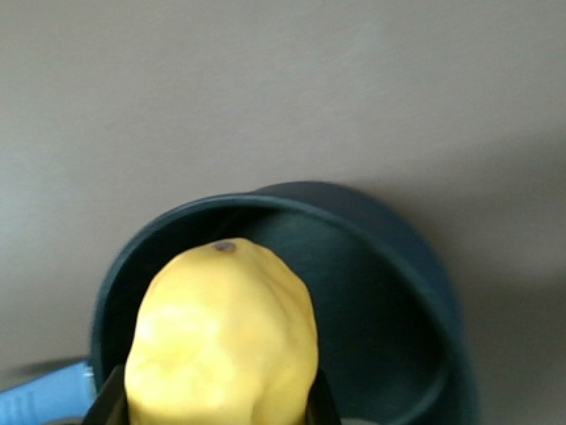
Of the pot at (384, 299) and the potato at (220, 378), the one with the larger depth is the pot.
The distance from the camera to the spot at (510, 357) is 260 mm.
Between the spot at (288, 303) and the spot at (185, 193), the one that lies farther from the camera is the spot at (185, 193).
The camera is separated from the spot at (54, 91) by 326 mm.
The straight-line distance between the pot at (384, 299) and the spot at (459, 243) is 47 mm.
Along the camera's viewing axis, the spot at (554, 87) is 233 mm out.
